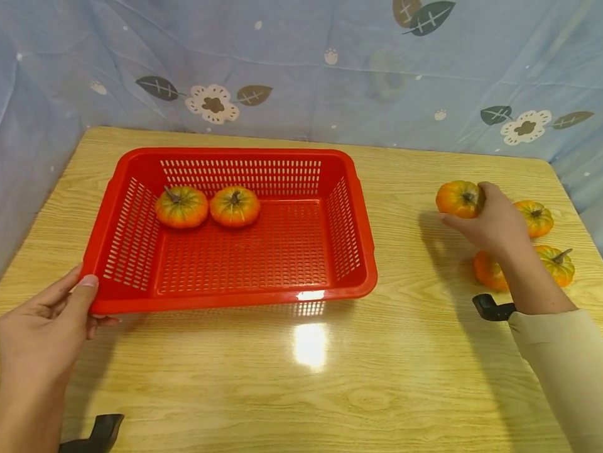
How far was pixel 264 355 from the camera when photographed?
1.336 feet

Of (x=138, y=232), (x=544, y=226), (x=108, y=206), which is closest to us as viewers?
(x=108, y=206)

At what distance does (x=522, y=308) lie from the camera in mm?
334

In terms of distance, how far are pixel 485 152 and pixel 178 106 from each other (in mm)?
646

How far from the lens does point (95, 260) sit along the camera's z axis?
0.356m

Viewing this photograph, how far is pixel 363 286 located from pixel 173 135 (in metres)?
0.508

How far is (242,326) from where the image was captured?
1.391 ft

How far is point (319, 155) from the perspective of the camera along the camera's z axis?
46.2 centimetres

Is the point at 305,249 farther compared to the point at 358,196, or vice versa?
the point at 305,249

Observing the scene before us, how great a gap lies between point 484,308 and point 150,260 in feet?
1.590

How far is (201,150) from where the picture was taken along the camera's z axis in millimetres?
456

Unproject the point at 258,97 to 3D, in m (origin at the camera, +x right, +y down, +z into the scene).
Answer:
(-0.078, -0.258, 0.534)

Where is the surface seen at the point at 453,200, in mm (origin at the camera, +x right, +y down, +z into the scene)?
(238, -44, 444)

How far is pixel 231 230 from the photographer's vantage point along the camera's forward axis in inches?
19.54

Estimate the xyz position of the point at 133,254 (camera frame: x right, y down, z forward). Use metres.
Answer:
(-0.230, 0.042, 0.416)

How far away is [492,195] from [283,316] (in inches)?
14.12

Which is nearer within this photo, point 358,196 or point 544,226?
point 358,196

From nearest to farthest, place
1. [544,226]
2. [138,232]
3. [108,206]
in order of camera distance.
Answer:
[108,206]
[138,232]
[544,226]

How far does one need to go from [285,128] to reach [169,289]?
1.292ft

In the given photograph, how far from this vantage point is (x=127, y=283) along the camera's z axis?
0.395 meters

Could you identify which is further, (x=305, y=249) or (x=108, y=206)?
(x=305, y=249)

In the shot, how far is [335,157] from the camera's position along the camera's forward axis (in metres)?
0.466

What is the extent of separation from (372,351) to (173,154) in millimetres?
437
